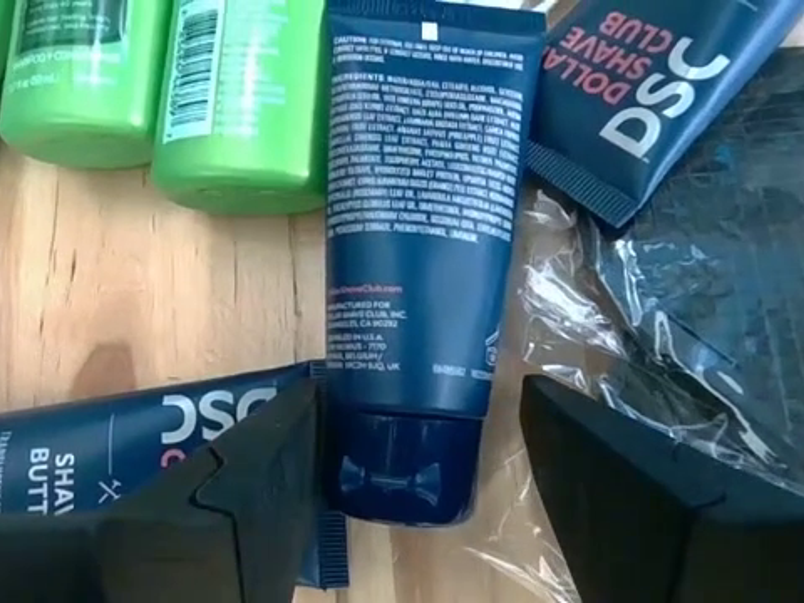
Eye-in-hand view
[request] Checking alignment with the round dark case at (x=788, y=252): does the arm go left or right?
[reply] right
